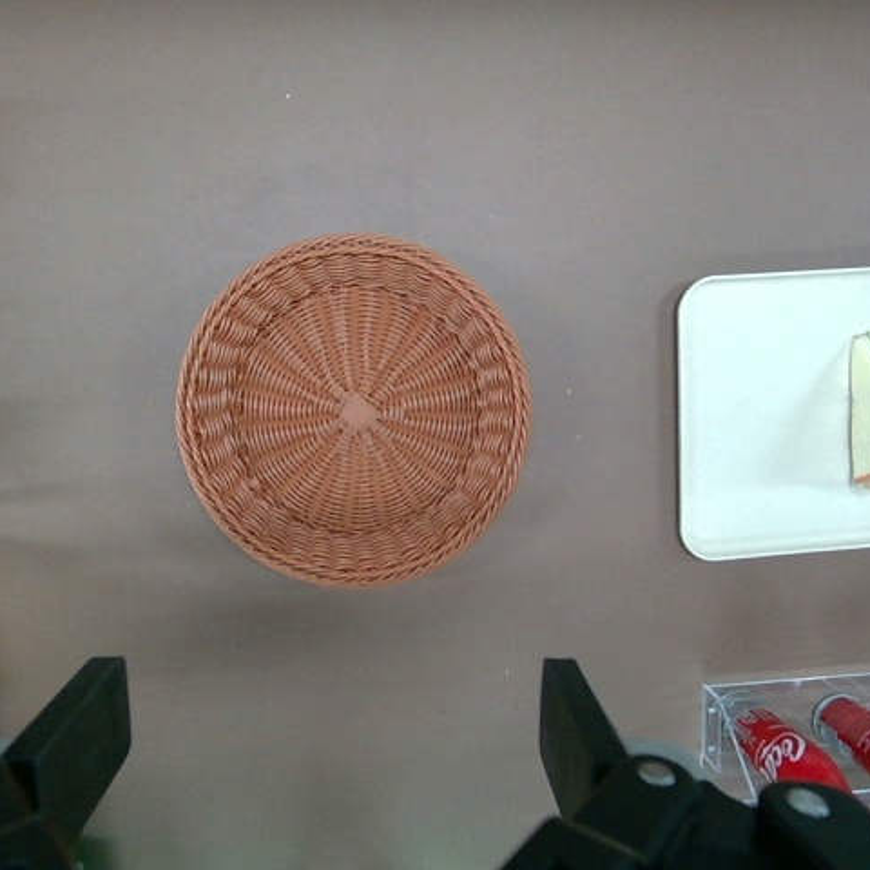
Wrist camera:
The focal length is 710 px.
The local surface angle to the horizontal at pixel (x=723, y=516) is 1 degree.
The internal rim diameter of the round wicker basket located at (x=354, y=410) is 0.273 meters.
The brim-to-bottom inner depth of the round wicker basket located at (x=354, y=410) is 0.047 meters.
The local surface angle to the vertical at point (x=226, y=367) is 41 degrees.
